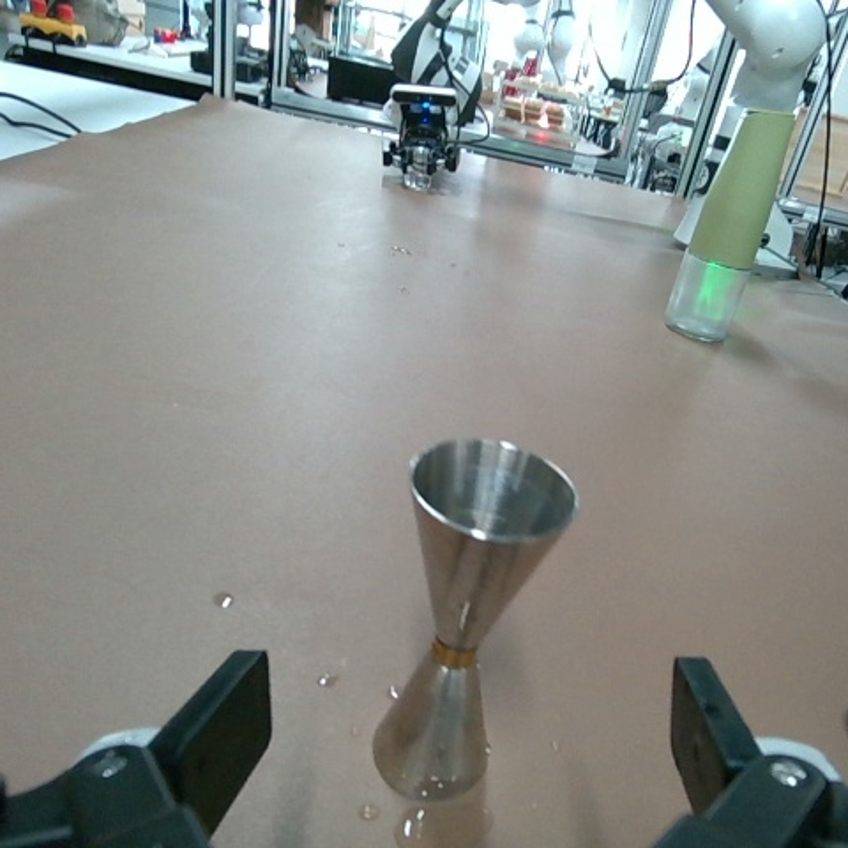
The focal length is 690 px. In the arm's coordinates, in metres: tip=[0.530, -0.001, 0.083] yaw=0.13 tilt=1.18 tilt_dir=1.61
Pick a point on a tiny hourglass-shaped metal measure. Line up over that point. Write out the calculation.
Tiny hourglass-shaped metal measure: pixel (495, 504)
Spot straight below the gripper: below the picture
Error right in the picture ≈ 0.002 m
Error up in the picture ≈ 0.056 m
Picture right, in the arm's axes = (cos(yaw), sin(yaw)) = (cos(0.13), sin(0.13)) = (0.992, 0.130)
Picture up, in the arm's axes = (-sin(yaw), cos(yaw)) = (-0.130, 0.992)
Move = error right × picture right + error up × picture up = 0.002 × (0.992, 0.130) + 0.056 × (-0.130, 0.992) = (-0.005, 0.056) m
Target = tip + move = (0.530, -0.001) + (-0.005, 0.056) = (0.525, 0.055) m
Length of the move = √((-0.005)² + 0.056²) = 0.056 m
Lined up already (within 0.02 m)? 0.056 ≥ 0.02, so no
